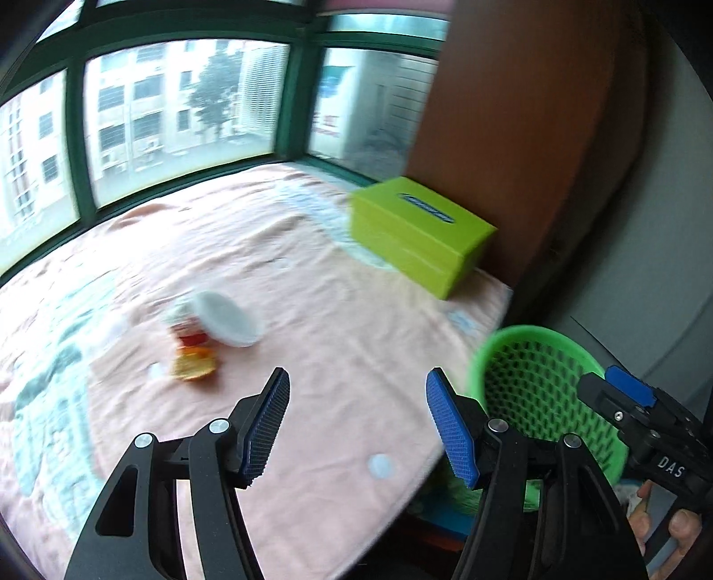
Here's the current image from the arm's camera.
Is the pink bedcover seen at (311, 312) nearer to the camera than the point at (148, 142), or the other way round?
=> The closer one is the pink bedcover seen at (311, 312).
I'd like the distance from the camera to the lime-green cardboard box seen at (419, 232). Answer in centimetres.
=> Its depth is about 36.7 centimetres.
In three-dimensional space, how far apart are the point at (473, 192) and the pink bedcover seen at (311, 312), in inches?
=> Roughly 13.7 inches.
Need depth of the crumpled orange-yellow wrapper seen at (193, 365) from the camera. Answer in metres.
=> Depth: 0.236 metres.
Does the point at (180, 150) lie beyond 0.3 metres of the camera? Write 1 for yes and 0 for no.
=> 1
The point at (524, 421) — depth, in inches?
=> It's roughly 15.9 inches from the lens.
